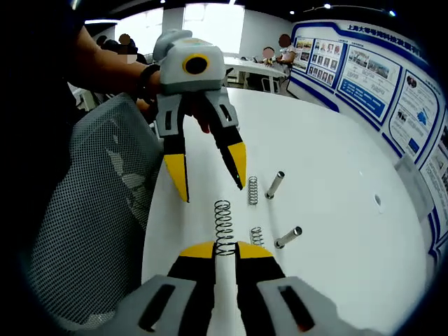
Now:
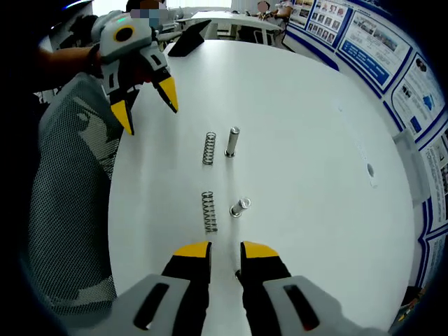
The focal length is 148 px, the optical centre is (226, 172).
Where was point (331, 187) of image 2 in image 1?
[349, 219]
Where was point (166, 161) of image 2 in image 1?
[213, 200]
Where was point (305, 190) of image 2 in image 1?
[330, 222]
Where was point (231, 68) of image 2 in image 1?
[256, 119]
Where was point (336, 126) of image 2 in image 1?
[346, 167]
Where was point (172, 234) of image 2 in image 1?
[223, 267]
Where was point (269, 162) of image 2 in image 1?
[301, 202]
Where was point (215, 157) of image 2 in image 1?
[258, 198]
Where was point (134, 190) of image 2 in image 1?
[179, 224]
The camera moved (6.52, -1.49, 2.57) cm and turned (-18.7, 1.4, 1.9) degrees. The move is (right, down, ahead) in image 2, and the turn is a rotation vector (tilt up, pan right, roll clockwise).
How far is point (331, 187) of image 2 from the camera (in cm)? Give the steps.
In image 1: (349, 219)
Lens distortion: too large to triangulate
Depth by eye ≈ 22.5 cm
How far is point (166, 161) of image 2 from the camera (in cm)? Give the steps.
In image 1: (213, 200)
Lens distortion: too large to triangulate
Depth by eye ≈ 21.4 cm
